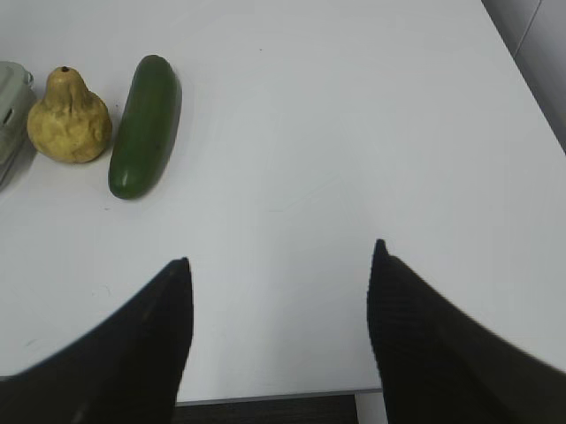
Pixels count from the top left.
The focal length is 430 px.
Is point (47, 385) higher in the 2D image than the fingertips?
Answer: No.
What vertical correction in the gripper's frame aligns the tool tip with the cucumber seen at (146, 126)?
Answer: You'd move 3.5 cm down.
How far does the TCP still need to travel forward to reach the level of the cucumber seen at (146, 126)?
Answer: Around 29.6 cm forward.
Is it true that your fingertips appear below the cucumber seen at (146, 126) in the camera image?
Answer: Yes.
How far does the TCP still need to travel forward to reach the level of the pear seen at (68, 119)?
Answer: Around 28.3 cm forward.
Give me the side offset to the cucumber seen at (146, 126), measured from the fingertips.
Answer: 11.8 cm left, roughly.
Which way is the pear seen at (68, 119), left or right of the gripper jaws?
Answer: Left, no doubt.
